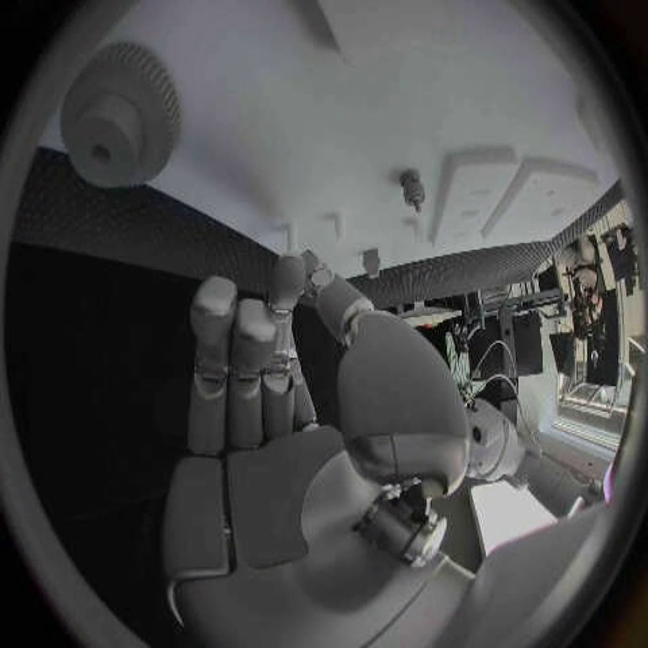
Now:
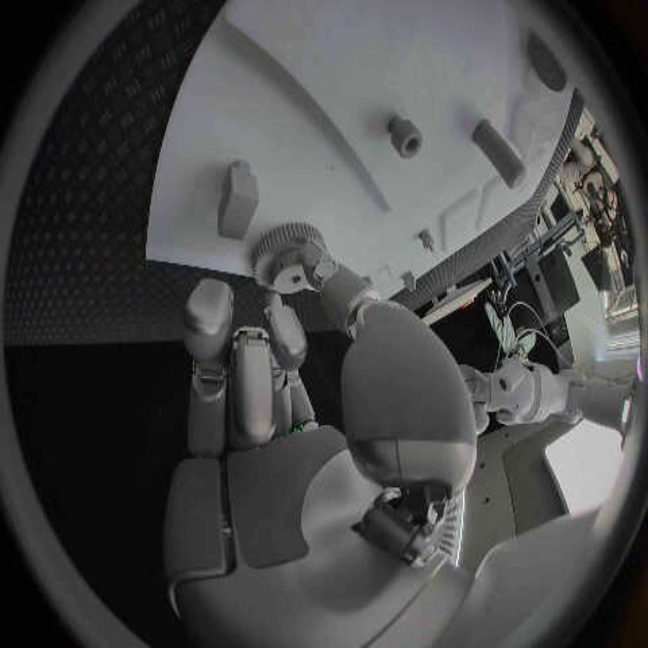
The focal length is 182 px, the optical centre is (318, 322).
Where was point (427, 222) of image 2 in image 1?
[420, 155]
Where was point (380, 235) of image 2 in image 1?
[317, 125]
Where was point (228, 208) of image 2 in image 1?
moved
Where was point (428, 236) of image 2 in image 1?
[416, 185]
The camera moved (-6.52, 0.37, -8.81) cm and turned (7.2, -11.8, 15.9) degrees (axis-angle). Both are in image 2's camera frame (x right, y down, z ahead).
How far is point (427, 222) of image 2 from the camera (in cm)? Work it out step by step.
In image 1: (420, 155)
Lens distortion: too large to triangulate
Depth ≈ 16.6 cm
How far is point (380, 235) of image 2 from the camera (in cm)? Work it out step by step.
In image 1: (317, 125)
Lens distortion: too large to triangulate
Depth ≈ 16.4 cm
